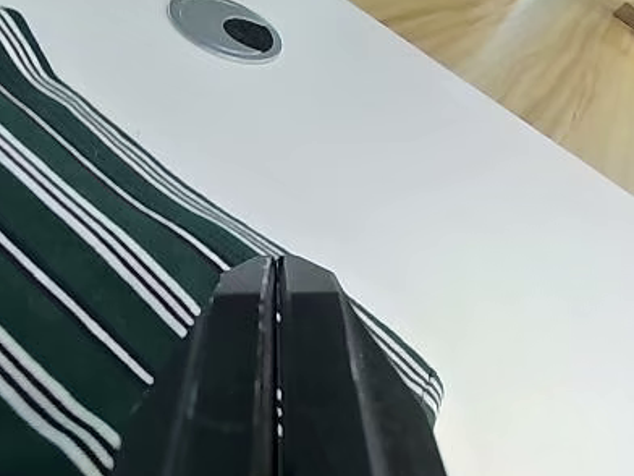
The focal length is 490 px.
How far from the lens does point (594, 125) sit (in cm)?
43.5

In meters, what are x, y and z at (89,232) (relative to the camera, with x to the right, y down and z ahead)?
(-0.066, -0.002, 0.137)

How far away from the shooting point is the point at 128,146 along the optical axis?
0.172 meters

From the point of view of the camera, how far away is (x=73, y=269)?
0.128 meters

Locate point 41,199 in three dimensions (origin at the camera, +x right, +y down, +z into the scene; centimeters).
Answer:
(-8.1, -1.1, 13.7)

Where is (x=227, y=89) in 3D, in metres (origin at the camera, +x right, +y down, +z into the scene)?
(-0.042, -0.069, 0.228)

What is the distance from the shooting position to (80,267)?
129 millimetres

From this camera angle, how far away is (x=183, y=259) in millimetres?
146

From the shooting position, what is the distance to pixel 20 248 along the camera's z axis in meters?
0.126

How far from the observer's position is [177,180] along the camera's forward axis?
0.171 m

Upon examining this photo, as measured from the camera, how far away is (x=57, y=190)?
142mm

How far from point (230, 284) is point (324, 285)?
1.5 cm

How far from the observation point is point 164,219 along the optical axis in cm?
15.4
